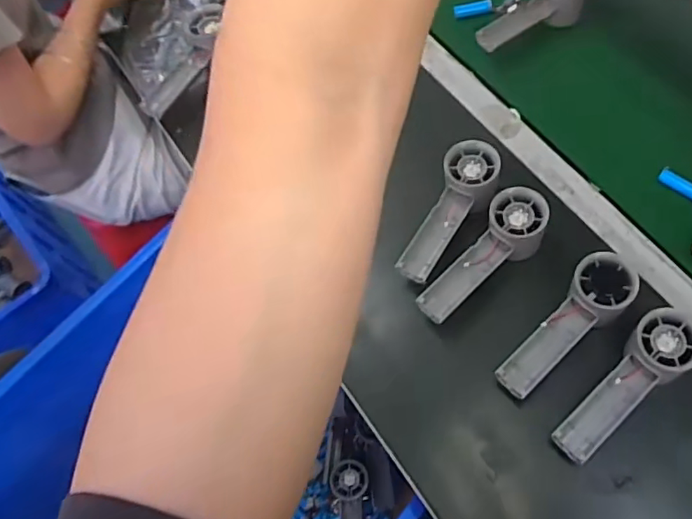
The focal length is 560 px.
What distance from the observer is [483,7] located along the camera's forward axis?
71.0 centimetres

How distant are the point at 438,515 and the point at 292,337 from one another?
1.227 ft

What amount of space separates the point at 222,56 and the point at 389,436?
40.7 cm

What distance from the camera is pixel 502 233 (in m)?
0.526

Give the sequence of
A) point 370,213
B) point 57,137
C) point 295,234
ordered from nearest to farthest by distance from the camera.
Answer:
1. point 295,234
2. point 370,213
3. point 57,137

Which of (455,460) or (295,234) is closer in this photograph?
(295,234)

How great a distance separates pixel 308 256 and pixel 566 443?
1.221 ft

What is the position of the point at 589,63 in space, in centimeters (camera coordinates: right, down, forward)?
(29.5, -23.8, 64.2)

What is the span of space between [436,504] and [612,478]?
0.160m

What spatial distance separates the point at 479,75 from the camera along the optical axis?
0.684m

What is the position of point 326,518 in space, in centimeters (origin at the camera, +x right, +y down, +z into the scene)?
(-2.5, 38.7, 83.0)

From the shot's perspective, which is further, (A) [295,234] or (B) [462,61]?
(B) [462,61]

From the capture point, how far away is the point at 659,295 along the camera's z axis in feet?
1.680

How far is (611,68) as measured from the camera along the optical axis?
0.626 m

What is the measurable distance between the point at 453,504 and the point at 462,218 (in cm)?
27.6

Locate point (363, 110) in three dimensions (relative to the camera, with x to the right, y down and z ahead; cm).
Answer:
(0.7, -4.9, 18.5)

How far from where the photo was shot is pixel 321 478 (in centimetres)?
83.8

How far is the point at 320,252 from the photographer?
0.571ft

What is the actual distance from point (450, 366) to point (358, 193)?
38.6 cm

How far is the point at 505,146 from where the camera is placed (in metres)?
0.620

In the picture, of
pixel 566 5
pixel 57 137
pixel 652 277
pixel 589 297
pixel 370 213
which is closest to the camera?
pixel 370 213

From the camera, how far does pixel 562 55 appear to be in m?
0.663

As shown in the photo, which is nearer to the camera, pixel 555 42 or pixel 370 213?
pixel 370 213
